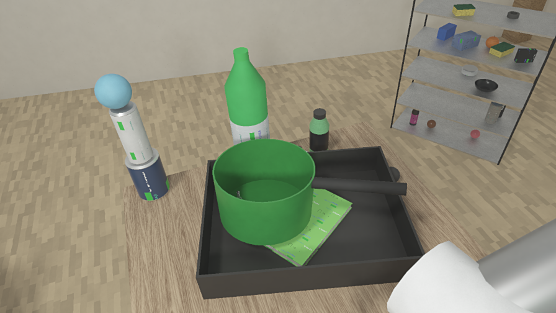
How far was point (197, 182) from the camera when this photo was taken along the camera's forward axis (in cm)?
93.1

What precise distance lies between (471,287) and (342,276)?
1.361ft

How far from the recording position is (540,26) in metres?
1.805

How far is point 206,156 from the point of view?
7.964 feet

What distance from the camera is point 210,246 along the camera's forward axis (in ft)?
2.581

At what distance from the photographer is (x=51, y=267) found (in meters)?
1.870

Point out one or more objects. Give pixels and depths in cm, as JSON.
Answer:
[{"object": "can", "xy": [132, 133], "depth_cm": 76.8}, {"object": "bottle", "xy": [246, 100], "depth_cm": 78.8}, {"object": "ball", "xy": [113, 90], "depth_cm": 70.4}]

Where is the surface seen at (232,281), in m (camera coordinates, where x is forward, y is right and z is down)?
(0.669, -0.080, 0.218)

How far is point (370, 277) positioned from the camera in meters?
0.693

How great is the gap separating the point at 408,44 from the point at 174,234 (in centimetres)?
182.4

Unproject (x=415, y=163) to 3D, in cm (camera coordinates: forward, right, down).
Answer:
(228.1, 82.0, 4.3)

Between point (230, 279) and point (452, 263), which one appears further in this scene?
point (230, 279)

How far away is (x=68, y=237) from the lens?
6.570 feet

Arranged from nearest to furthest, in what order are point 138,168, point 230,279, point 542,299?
point 542,299 → point 230,279 → point 138,168

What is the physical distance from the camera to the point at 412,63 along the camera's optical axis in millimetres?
2379

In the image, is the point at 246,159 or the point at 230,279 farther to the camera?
the point at 246,159

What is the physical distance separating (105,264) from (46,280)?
0.273m

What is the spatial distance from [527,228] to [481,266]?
1.945m
